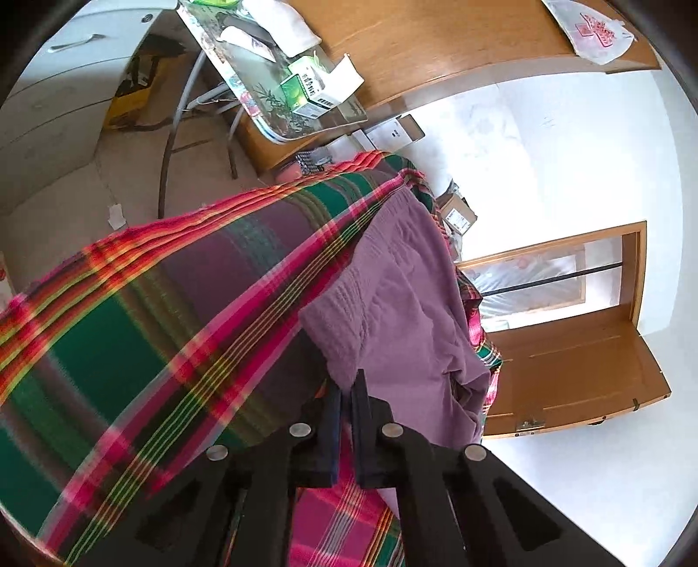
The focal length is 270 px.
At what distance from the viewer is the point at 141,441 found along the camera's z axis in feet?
0.23

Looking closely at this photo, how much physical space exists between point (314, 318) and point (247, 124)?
1091 mm

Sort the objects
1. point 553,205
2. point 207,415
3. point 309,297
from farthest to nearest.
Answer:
1. point 553,205
2. point 309,297
3. point 207,415

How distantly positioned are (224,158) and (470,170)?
3.956ft

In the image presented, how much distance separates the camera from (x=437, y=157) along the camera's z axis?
122.4 centimetres

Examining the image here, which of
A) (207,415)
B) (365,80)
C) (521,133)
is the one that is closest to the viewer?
(207,415)

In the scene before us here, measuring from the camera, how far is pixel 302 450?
2.95 inches

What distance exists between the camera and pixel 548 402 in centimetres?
117.4

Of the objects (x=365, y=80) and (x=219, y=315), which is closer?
(x=219, y=315)

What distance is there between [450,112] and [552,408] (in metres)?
1.72

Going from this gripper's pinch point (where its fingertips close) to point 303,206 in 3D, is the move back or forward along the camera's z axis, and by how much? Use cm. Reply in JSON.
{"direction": "forward", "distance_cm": 5.4}

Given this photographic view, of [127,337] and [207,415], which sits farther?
[207,415]

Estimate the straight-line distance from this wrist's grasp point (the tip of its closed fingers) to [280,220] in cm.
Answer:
10.4

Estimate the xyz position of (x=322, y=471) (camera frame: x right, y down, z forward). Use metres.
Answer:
(-0.007, 0.048, 0.067)

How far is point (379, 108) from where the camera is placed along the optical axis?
30.90 inches

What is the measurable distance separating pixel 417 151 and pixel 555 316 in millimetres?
1712

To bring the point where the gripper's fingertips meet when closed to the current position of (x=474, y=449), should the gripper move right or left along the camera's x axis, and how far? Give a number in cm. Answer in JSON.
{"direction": "right", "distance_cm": 4.0}

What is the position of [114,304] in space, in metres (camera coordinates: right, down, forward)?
(-0.088, -0.001, 0.074)

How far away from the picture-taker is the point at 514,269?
5.483 feet

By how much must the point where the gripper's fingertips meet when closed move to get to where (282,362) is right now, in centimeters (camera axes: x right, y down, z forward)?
(-3.4, -0.4, 1.1)

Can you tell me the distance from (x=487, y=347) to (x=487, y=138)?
1.12m

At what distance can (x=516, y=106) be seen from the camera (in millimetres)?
868

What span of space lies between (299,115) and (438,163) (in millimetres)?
1098

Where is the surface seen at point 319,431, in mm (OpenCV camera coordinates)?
(-9, 42, 83)

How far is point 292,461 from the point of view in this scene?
6.9cm

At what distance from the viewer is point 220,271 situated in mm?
120

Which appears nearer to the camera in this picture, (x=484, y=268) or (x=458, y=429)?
(x=458, y=429)
